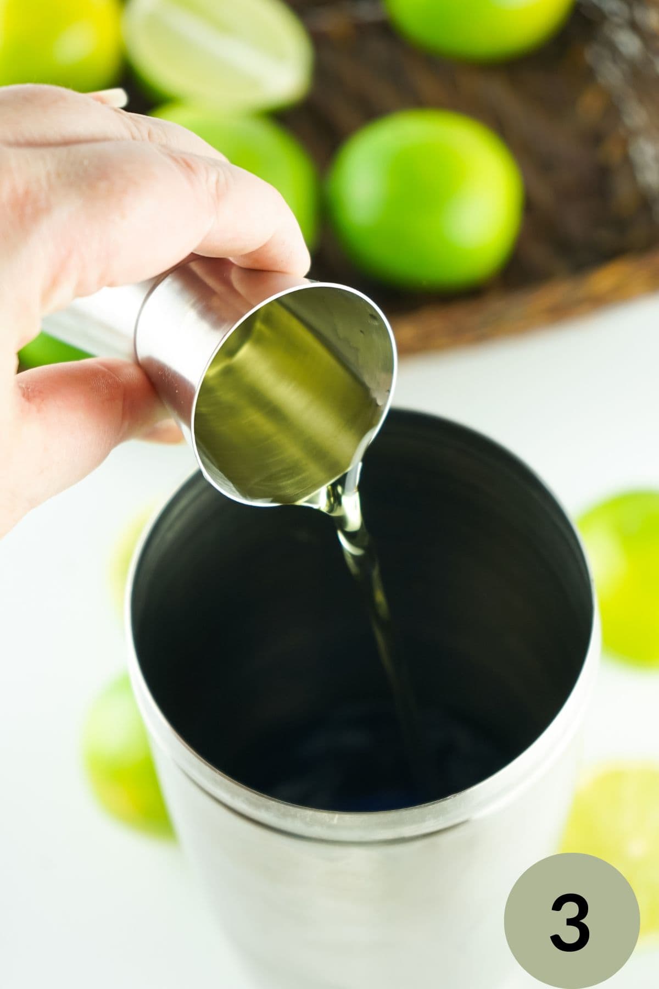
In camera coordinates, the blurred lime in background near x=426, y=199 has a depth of 45 centimeters.
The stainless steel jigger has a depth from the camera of 32 centimeters.
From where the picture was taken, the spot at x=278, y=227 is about 30 centimeters away.
